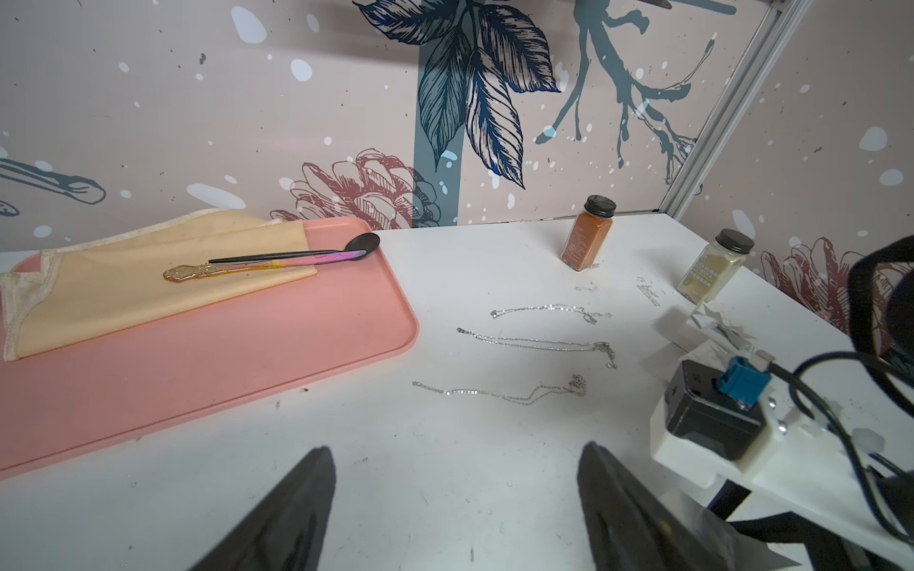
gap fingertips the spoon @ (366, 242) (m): 0.397
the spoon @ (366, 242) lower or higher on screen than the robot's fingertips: higher
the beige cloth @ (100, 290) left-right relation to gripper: left
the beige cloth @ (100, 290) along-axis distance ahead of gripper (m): 0.233
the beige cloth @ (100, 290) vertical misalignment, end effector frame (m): 0.074 down
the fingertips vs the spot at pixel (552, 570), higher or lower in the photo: higher
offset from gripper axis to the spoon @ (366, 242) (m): 0.126 left, 0.076 down
